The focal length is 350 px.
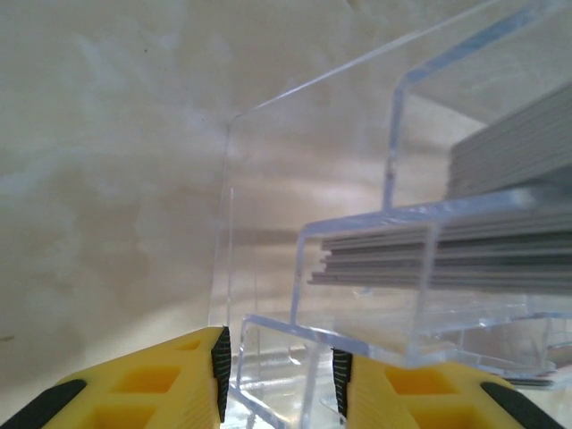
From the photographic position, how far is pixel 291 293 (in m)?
0.125

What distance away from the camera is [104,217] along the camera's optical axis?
0.095 m

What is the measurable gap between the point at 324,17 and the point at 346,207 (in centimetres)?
7.1

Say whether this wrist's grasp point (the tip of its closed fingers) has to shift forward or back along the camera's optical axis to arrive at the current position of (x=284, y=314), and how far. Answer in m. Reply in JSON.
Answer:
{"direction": "forward", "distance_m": 0.032}

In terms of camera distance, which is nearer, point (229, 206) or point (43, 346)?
point (43, 346)

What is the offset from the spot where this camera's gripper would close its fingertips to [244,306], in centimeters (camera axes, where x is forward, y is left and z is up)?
(2.5, 1.3, 0.4)

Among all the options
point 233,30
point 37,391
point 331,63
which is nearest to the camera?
point 37,391

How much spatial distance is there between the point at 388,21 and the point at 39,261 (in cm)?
15.1

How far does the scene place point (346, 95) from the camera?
0.444ft

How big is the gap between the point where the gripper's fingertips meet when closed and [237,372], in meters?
0.031

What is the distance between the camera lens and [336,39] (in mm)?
131

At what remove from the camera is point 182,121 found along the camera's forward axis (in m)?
0.104

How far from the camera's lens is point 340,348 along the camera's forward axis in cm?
8.1

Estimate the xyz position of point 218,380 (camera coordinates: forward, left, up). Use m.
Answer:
(0.081, 0.014, -0.037)

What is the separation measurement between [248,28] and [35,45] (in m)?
0.060

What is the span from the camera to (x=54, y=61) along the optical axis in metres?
0.087

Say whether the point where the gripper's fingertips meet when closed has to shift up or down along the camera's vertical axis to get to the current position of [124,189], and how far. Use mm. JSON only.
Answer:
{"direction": "up", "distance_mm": 42}

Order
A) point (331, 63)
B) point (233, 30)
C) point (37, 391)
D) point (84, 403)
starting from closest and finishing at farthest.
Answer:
1. point (84, 403)
2. point (37, 391)
3. point (233, 30)
4. point (331, 63)

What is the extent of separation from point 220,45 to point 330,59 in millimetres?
43

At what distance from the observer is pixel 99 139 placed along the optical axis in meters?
0.094

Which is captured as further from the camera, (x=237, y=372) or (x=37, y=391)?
(x=237, y=372)

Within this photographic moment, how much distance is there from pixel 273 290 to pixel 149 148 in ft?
0.203

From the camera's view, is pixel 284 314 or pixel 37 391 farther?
pixel 284 314

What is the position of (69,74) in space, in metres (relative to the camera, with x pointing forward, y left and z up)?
(0.089, 0.054, 0.037)

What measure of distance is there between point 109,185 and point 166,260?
0.087ft

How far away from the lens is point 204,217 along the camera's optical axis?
11.0 centimetres

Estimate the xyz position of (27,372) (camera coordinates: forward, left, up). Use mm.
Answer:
(88, 64, -39)
